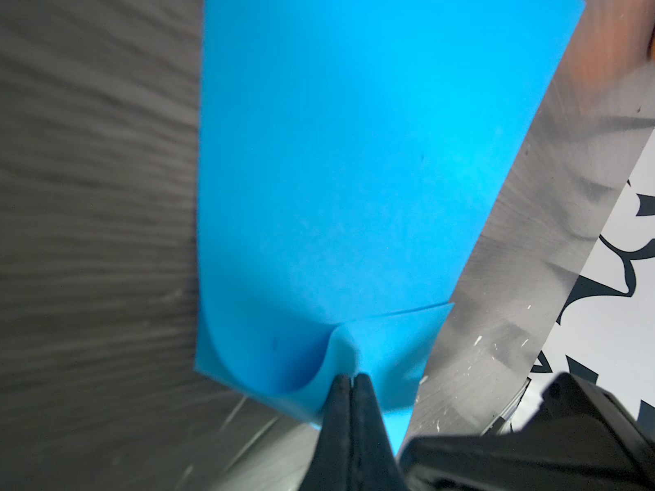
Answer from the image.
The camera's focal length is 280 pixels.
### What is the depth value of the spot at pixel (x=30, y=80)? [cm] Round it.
3

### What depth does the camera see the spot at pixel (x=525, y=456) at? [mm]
88

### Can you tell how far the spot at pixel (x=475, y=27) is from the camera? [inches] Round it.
3

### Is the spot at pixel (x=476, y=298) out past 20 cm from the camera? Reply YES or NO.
NO

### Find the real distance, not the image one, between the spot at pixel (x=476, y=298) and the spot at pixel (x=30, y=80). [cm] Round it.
18

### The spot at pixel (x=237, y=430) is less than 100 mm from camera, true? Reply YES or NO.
YES

